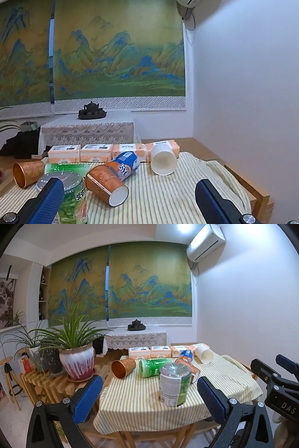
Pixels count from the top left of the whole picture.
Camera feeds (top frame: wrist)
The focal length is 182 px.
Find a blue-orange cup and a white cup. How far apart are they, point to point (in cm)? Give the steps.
Blue-orange cup: at (126, 163), depth ≈ 47.3 cm
White cup: at (163, 158), depth ≈ 50.6 cm
Offset across the image ≈ 10.6 cm
Depth offset = 50.6 − 47.3 = 3.3 cm
Total distance = √(offset across the image² + depth offset²) = √(10.6² + 3.3²) = 11.1 cm
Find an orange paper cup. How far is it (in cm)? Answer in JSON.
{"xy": [105, 184], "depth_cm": 36.6}
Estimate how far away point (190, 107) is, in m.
2.00
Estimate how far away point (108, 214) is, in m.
0.34
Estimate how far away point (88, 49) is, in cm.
182.4
